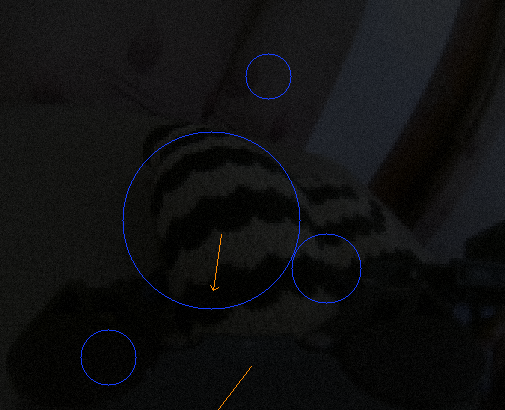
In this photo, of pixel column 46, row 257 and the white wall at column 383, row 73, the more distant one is the white wall at column 383, row 73.
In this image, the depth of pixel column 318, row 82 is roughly 17.0 inches.
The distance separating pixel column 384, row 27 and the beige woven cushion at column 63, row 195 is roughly 26.0 inches.
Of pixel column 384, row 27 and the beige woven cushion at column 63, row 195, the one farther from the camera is pixel column 384, row 27.
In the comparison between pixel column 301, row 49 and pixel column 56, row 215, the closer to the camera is pixel column 56, row 215.
